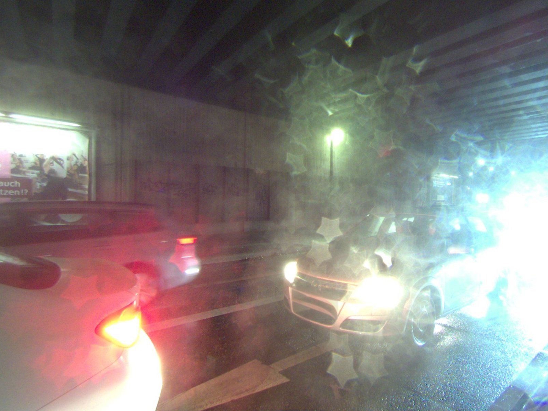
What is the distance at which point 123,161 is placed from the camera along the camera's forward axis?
10569 mm

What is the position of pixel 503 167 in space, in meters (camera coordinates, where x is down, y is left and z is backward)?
(-7.16, -45.43, -64.88)

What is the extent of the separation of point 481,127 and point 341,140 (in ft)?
23.9

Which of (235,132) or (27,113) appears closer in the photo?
(27,113)

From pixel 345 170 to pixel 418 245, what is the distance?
498 inches

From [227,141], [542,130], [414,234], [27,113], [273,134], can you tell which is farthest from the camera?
[542,130]

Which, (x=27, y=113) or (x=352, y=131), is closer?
(x=27, y=113)

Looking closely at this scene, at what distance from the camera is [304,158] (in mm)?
15361

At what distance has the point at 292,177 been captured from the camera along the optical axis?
14896 mm

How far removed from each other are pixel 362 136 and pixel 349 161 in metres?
3.62

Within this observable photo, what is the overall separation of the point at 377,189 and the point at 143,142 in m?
13.0

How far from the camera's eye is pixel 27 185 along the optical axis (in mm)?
8990

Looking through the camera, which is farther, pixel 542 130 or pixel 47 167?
pixel 542 130

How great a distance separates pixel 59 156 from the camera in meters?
9.42

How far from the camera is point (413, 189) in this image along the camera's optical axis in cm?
2171

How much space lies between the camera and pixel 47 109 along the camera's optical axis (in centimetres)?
930

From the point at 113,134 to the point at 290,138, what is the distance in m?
7.13

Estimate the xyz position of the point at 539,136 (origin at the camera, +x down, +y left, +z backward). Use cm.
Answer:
(-384, -1531, -1881)

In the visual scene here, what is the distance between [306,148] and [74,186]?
30.4 feet

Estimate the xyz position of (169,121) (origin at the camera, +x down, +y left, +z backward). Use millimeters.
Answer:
(-2683, 3430, -11378)

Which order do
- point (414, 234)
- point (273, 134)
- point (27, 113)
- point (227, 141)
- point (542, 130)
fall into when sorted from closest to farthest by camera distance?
1. point (414, 234)
2. point (27, 113)
3. point (227, 141)
4. point (273, 134)
5. point (542, 130)

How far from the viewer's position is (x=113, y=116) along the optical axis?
10.3 metres

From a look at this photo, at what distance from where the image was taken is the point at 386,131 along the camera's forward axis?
1866 cm
